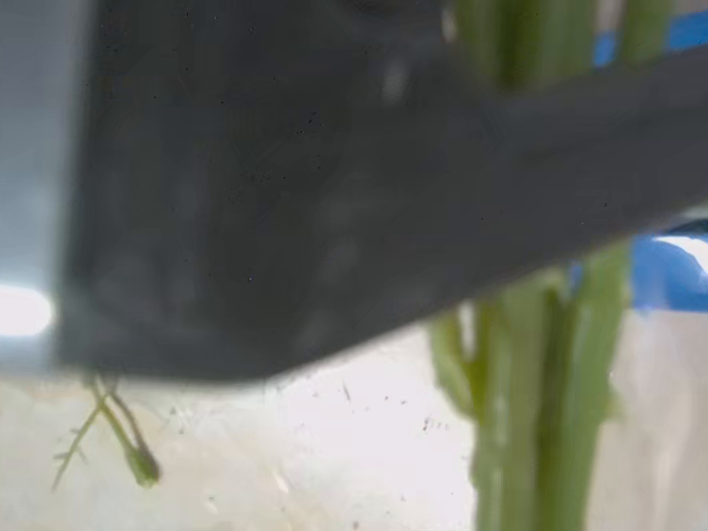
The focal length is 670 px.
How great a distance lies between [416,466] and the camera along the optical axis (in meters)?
0.191

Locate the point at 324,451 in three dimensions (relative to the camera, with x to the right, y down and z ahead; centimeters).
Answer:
(-0.6, 4.8, 20.2)

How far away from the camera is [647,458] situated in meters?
0.165

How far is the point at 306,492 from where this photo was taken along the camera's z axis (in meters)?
0.207

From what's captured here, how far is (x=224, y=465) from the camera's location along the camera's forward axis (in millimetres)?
216

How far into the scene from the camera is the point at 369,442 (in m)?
0.196

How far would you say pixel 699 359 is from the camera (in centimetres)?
15.5

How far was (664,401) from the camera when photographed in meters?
0.161

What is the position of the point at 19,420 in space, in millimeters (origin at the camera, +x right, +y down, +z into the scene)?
(-99, 42, 241)

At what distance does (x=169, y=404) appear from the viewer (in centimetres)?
21.9

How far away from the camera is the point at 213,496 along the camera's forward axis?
0.220 m
